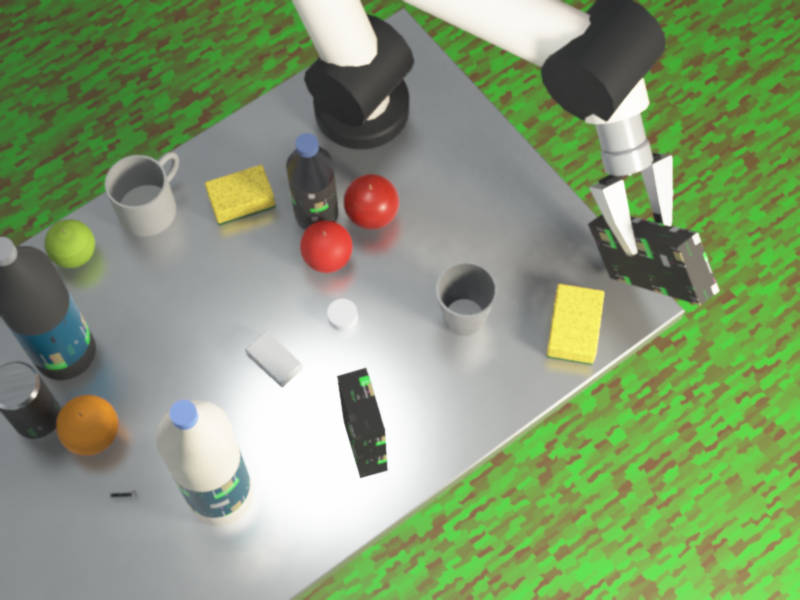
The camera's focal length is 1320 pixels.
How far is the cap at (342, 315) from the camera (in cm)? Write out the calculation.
Physical size ≈ 4.6 cm
Opposite edges: (340, 299), (344, 330)
Size in the image = √((344 − 340)² + (330 − 299)²) = 31 px
Depth = focal length × physical size ÷ size in the image = 1320 × 4.6 ÷ 31 = 195.9 cm
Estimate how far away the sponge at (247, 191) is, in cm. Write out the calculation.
Physical size ≈ 8.6 cm
Opposite edges: (211, 204), (269, 185)
Size in the image = √((269 − 211)² + (204 − 185)²) = 61 px
Depth = focal length × physical size ÷ size in the image = 1320 × 8.6 ÷ 61 = 186.1 cm
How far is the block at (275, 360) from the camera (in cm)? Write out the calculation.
Physical size ≈ 7.7 cm
Opposite edges: (255, 340), (293, 378)
Size in the image = √((293 − 255)² + (378 − 340)²) = 54 px
Depth = focal length × physical size ÷ size in the image = 1320 × 7.7 ÷ 54 = 188.2 cm
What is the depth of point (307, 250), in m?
1.834
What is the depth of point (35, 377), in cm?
168.8
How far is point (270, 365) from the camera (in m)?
1.797
